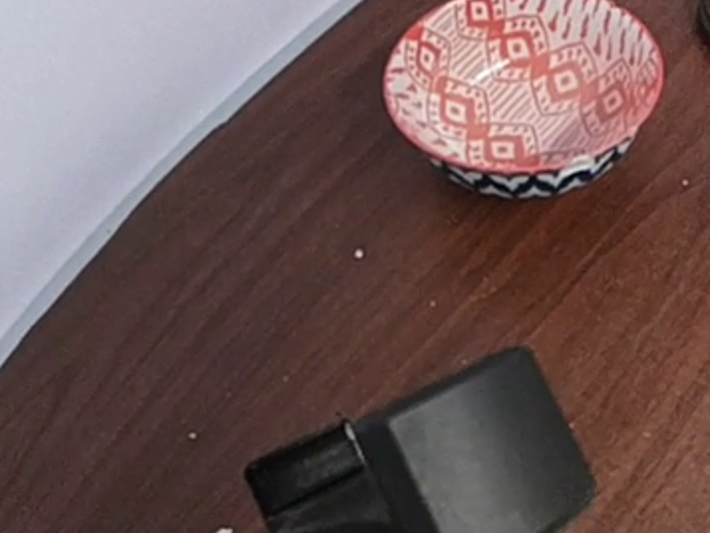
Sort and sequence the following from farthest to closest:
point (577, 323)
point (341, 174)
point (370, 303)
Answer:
point (341, 174) → point (370, 303) → point (577, 323)

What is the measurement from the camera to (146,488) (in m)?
0.278

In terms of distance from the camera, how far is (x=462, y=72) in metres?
0.317

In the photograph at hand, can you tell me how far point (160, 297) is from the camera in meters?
0.332

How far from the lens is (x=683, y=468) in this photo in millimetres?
217

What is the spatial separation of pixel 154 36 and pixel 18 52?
81 mm

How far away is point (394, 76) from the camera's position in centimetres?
28.6

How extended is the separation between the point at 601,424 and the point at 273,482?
18.8 cm

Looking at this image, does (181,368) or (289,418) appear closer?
(289,418)

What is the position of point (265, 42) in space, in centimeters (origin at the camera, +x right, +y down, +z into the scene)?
(-5.9, -14.5, 41.7)

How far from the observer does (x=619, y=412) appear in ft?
0.775

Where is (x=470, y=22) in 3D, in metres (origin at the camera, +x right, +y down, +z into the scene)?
(0.054, -0.118, 0.306)

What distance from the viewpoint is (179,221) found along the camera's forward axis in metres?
0.356

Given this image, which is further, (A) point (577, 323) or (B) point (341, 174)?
(B) point (341, 174)

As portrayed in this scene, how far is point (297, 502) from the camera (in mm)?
79

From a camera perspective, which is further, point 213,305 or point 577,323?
point 213,305

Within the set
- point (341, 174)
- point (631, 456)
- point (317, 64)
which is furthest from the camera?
point (317, 64)

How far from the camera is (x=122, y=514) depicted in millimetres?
274

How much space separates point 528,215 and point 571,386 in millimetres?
84

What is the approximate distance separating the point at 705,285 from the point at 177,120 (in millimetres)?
310

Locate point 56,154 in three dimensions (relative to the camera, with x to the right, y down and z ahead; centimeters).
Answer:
(-16.9, -6.4, 35.0)

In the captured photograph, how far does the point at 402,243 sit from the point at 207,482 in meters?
0.137

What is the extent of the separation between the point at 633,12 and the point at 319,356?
262mm
